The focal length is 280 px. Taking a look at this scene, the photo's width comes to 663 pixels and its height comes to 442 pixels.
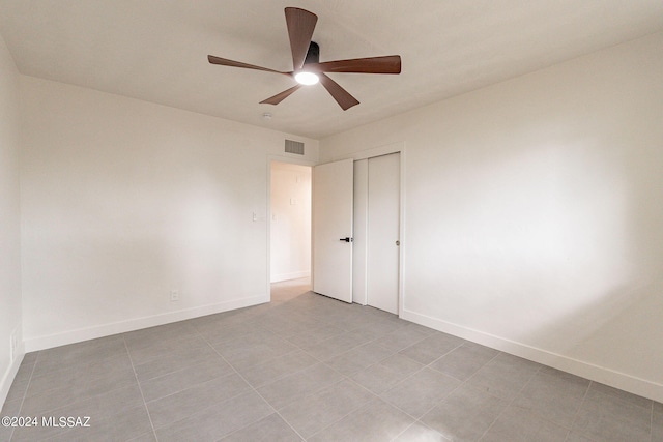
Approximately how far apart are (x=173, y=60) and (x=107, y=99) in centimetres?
120

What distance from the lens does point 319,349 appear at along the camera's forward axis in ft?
8.89

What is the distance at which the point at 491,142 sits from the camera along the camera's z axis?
276 centimetres

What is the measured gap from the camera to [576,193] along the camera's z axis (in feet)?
7.50

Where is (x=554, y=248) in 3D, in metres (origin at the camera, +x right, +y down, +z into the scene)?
(1.91, 0.24, 2.40)

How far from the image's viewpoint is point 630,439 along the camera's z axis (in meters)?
1.63

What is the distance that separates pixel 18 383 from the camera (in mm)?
2107

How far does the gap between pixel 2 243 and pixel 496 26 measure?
377cm

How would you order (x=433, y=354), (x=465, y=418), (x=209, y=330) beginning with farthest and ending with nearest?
(x=209, y=330)
(x=433, y=354)
(x=465, y=418)

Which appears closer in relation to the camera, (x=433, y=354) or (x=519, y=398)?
(x=519, y=398)

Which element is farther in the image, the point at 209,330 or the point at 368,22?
the point at 209,330

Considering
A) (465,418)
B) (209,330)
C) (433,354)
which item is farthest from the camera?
(209,330)

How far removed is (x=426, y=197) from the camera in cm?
329

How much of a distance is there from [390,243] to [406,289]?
0.63m

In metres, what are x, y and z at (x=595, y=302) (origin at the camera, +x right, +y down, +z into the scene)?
(2.08, 0.64, 2.21)

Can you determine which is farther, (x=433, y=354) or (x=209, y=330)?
(x=209, y=330)

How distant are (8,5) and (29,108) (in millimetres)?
1212

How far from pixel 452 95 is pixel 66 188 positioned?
4053 millimetres

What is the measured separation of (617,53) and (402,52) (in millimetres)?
1607

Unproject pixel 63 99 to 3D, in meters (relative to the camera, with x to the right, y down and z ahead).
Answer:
(-2.62, -1.19, 2.75)

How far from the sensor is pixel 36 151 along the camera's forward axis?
2635mm

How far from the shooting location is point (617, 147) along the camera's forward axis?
83.4 inches

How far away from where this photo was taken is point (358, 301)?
4.16 metres
